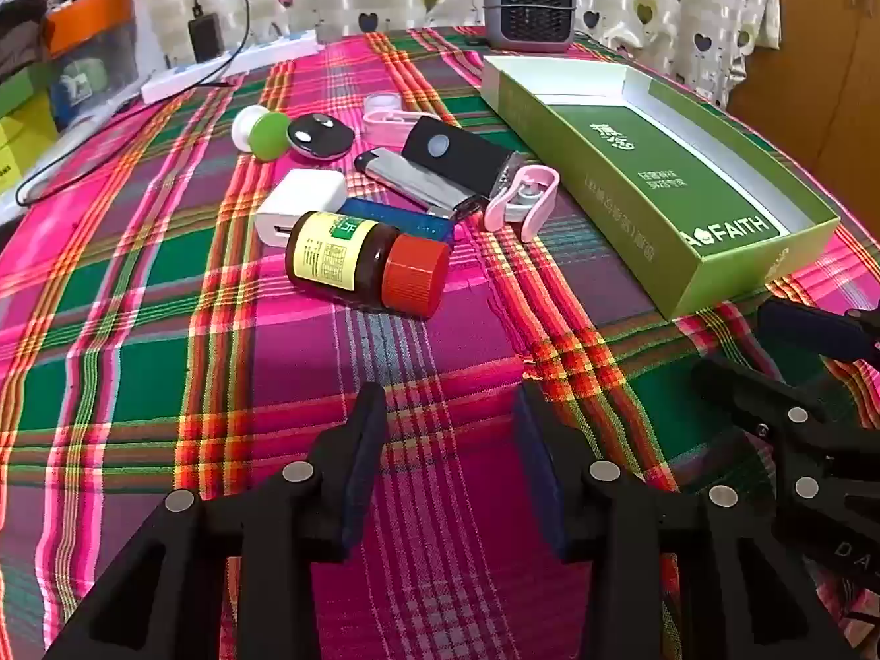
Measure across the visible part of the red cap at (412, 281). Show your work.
Real size ≈ 2.7 cm
Endpoints: (405, 313), (423, 238)
Size in pixels = √((423 − 405)² + (313 − 238)²) = 77 px
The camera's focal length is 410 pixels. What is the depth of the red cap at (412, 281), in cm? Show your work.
Depth = focal length × real size / size in pixels = 410 × 2.7 / 77 = 14.4 cm
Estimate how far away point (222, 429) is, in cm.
11.8
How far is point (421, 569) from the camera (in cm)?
9.1
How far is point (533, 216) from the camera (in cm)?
17.4
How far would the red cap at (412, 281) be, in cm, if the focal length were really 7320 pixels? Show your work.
Depth = focal length × real size / size in pixels = 7320 × 2.7 / 77 = 256.7 cm
